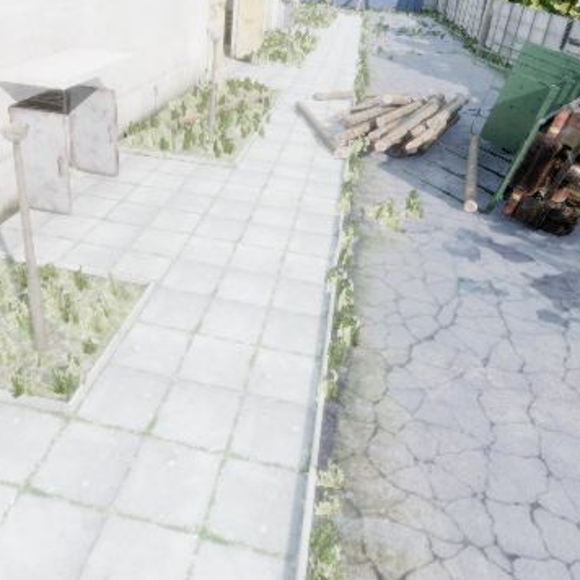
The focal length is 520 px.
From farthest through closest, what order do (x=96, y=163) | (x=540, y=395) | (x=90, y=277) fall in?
1. (x=96, y=163)
2. (x=90, y=277)
3. (x=540, y=395)

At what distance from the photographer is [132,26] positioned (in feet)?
46.2

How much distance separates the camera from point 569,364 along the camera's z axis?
29.0 ft

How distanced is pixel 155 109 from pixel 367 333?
12.5 metres

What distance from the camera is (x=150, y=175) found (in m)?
13.1

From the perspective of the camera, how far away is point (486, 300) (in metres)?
10.1

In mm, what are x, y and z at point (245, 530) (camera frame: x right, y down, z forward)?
(-500, 2435, 5857)

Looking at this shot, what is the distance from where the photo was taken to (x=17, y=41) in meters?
9.26

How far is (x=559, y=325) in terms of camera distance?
9712 millimetres

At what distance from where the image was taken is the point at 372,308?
9.40m

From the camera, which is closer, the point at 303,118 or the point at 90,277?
the point at 90,277

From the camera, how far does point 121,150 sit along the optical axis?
1417 centimetres

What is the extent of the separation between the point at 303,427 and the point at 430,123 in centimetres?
1310

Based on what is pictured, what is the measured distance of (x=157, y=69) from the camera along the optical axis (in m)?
16.6

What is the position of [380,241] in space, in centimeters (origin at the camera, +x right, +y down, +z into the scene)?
(193, -113, 1149)

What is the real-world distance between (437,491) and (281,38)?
33.6m

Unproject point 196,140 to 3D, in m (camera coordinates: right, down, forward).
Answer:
(-2.89, -4.61, 15.26)

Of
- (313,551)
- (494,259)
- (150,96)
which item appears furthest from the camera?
(150,96)

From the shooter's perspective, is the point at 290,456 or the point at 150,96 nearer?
the point at 290,456

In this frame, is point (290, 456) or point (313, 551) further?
point (290, 456)

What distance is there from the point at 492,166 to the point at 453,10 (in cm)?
4981

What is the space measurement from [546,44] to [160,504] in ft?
102

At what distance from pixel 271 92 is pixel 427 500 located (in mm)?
17791
